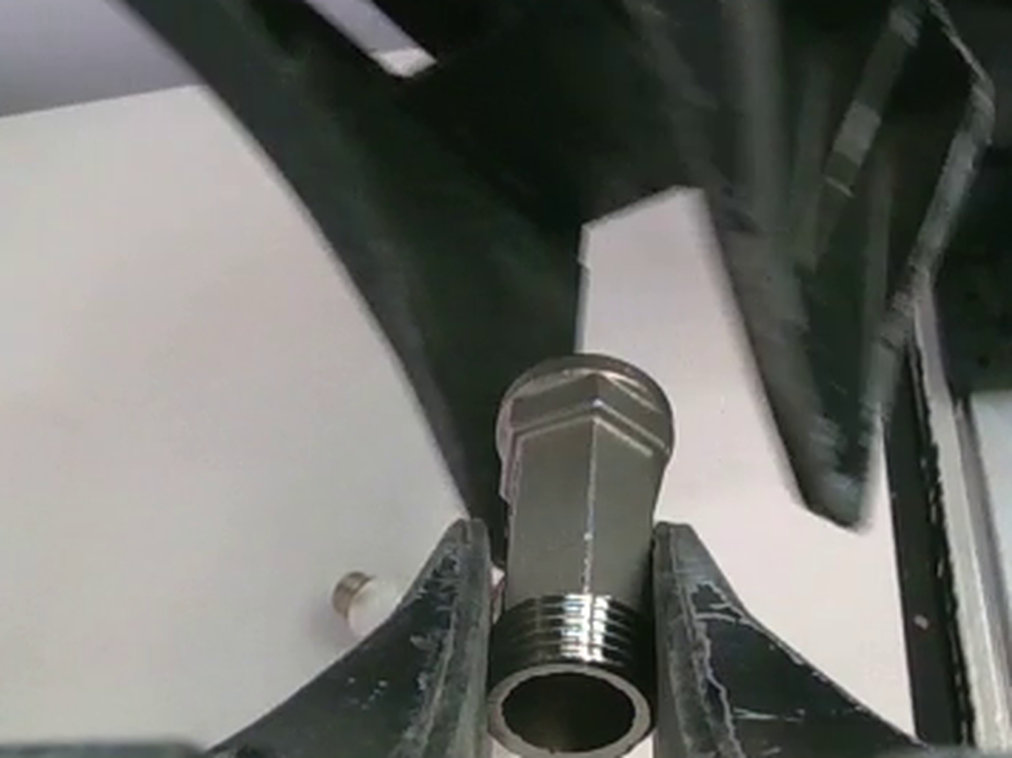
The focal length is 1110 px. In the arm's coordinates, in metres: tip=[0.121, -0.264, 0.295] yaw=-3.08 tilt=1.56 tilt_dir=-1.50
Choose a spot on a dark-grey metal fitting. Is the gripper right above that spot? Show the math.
Dark-grey metal fitting: at (580, 426)
Where the gripper would land: (576, 553)
Offset right in the image: about 0.003 m
Offset up in the image: about 0.014 m
Image right, in the arm's axes = (cos(yaw), sin(yaw)) = (cos(-3.08), sin(-3.08)) = (-0.998, -0.062)
Image up, in the arm's axes = (-sin(yaw), cos(yaw)) = (0.062, -0.998)
Move = offset right * image right + offset up * image up = 0.003 * (-0.998, -0.062) + 0.014 * (0.062, -0.998) = (-0.002, -0.014) m
New position = tip + move = (0.121, -0.264) + (-0.002, -0.014) = (0.119, -0.278) m
Length of the move = sqrt((-0.002)^2 + (-0.014)^2) = 0.014 m
Lined up (within 0.02 m)? 0.014 < 0.02, so yes
